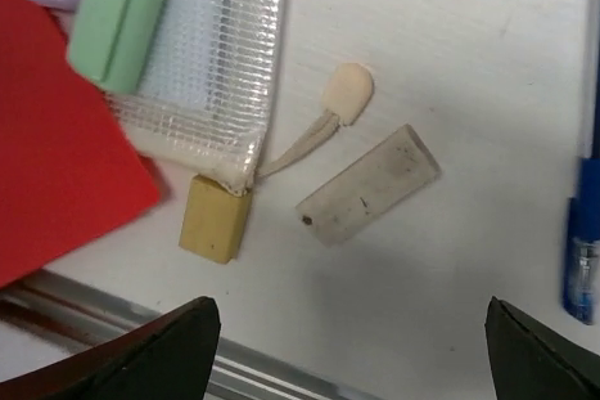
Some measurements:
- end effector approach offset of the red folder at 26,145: 81 millimetres
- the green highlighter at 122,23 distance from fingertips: 122 millimetres
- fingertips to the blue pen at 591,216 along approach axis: 41 millimetres
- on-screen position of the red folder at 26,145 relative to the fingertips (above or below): Above
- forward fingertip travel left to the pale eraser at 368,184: 59 millimetres
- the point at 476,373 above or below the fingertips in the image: Below
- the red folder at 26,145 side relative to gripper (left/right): Left
